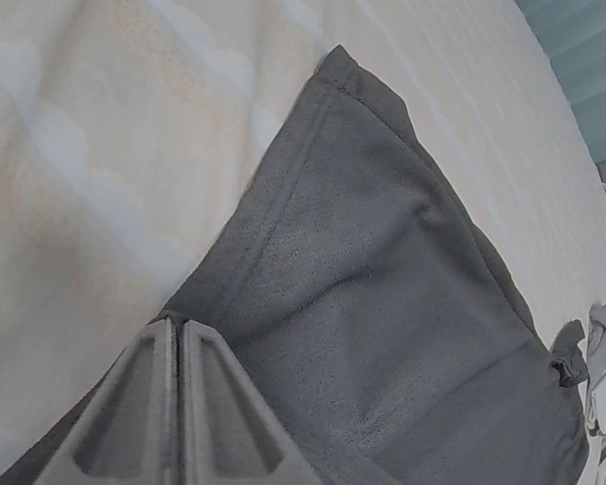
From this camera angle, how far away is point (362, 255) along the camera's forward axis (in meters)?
0.176

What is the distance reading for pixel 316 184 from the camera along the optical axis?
0.544ft

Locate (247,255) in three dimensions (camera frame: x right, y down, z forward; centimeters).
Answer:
(-2.0, 0.5, 13.6)

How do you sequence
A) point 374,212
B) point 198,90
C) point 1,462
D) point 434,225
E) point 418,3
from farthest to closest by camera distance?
1. point 418,3
2. point 434,225
3. point 374,212
4. point 198,90
5. point 1,462

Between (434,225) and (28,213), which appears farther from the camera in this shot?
(434,225)

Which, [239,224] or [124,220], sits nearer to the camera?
[124,220]

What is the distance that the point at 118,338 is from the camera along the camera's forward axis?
106mm

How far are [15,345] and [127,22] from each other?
0.395 feet

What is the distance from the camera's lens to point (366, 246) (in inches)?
6.99

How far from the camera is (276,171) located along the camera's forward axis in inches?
6.11

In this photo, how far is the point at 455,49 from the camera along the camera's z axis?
363mm

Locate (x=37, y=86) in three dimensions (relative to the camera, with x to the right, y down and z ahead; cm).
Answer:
(-8.1, -4.6, 8.9)

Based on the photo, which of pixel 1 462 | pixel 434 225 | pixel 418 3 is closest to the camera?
pixel 1 462

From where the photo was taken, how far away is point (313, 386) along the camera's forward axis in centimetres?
15.2

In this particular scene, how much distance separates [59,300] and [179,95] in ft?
0.280

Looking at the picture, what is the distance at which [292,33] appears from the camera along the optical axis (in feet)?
0.595

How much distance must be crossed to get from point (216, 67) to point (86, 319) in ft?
0.362

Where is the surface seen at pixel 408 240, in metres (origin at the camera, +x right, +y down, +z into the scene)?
(0.056, 0.000, 0.207)

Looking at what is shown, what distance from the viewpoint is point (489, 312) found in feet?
0.838

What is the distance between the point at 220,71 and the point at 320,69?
2.58 inches

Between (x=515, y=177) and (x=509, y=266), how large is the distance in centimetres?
11.3

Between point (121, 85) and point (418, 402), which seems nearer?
point (121, 85)

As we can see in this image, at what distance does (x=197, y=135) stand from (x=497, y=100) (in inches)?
16.31
